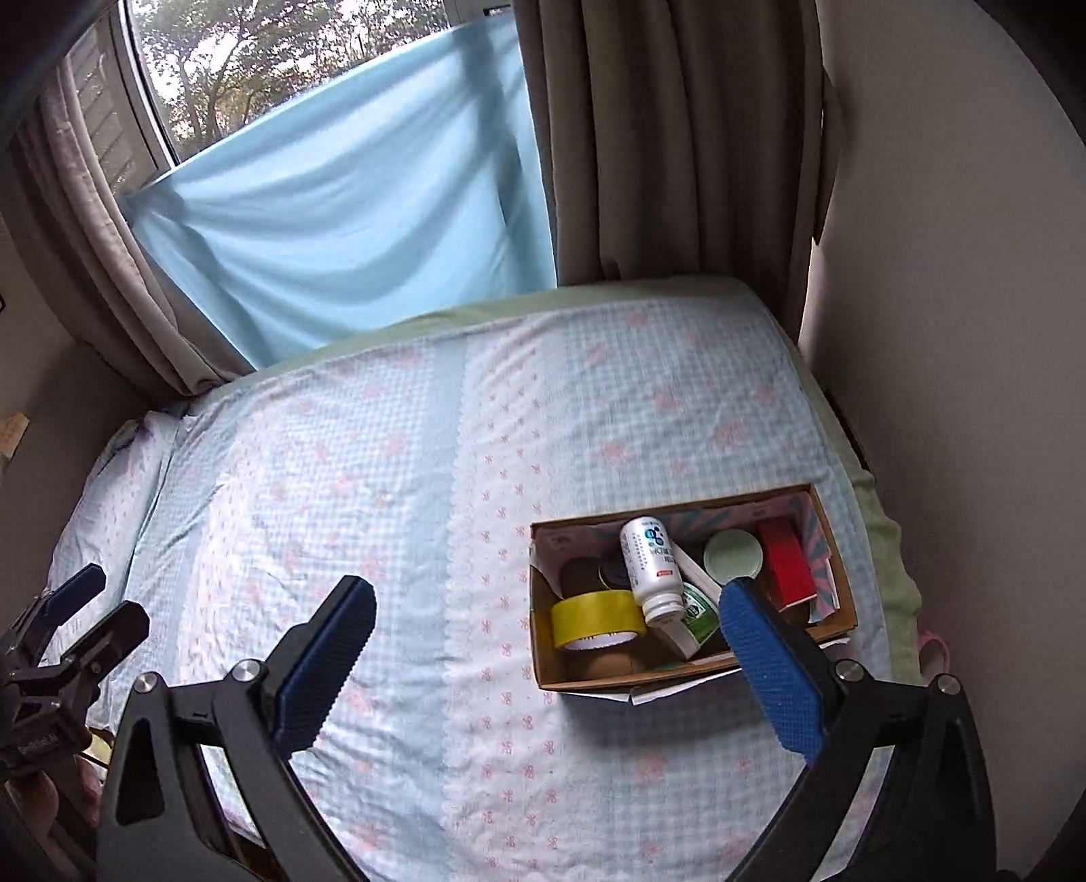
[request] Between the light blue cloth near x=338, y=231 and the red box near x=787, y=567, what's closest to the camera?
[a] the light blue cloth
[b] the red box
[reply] [b]
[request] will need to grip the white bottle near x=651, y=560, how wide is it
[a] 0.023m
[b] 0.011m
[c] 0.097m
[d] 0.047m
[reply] [d]
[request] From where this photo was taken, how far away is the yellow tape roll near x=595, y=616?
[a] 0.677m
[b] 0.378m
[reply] [b]
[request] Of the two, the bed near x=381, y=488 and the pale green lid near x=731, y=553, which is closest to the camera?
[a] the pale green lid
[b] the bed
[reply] [a]
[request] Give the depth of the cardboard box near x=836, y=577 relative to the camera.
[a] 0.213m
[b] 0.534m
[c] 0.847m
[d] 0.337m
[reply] [d]
